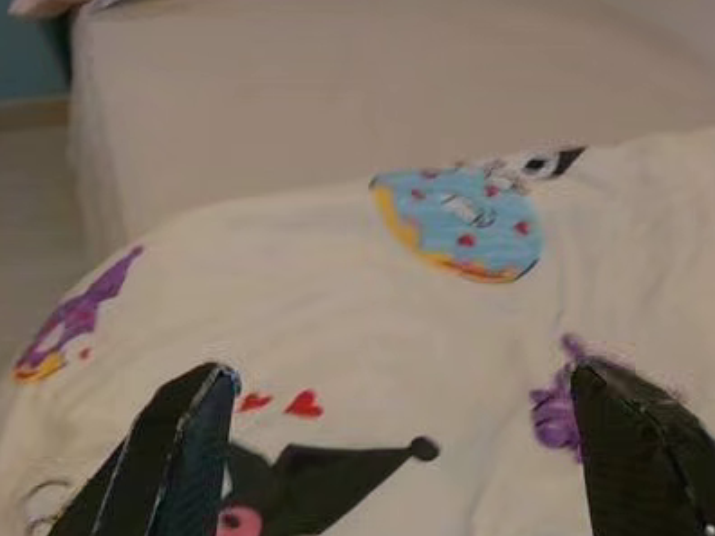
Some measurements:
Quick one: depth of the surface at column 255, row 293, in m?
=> 0.529
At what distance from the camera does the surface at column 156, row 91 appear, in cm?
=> 87.0
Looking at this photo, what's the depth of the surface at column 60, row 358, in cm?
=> 52.1
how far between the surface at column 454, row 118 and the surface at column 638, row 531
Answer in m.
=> 0.782
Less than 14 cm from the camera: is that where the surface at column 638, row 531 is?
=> Yes.
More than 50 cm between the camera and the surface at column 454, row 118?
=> Yes.
